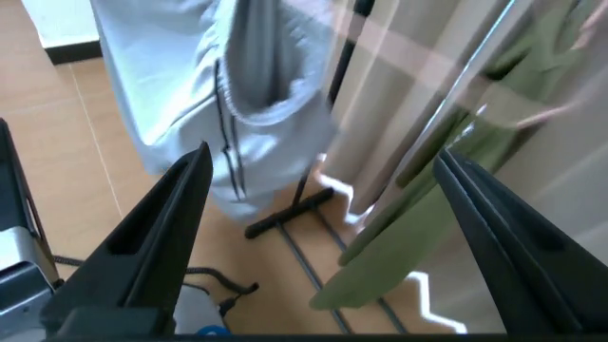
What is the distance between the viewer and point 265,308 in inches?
37.53

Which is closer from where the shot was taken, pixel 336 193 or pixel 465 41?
pixel 465 41

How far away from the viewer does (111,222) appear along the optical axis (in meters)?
1.06

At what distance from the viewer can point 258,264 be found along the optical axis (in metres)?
1.02

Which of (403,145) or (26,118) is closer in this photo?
(403,145)

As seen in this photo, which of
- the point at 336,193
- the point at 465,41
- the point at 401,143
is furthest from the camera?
the point at 336,193

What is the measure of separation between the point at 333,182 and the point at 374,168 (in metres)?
0.24

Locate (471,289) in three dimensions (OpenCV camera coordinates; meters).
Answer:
(0.524, 0.363, 0.942)

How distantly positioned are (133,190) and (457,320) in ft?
3.95

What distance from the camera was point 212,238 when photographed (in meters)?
1.06

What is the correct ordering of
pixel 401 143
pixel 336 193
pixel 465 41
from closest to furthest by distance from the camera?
pixel 465 41
pixel 401 143
pixel 336 193

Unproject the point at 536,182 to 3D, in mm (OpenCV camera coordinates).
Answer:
(487, 24, 633)

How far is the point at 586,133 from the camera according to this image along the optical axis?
0.53 metres

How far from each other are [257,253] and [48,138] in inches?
38.07

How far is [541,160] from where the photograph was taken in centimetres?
60.4

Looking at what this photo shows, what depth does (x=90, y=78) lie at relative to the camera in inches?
55.79

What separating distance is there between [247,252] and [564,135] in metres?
0.89

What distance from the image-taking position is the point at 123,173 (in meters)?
1.17

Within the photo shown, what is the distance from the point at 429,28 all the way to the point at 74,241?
1.21 metres

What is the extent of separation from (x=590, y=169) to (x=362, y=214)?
701 mm

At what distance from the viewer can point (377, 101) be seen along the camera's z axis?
81.5cm

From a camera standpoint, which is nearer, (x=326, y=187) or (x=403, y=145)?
(x=403, y=145)

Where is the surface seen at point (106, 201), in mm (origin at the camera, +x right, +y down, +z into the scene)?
(-696, 110, 1101)
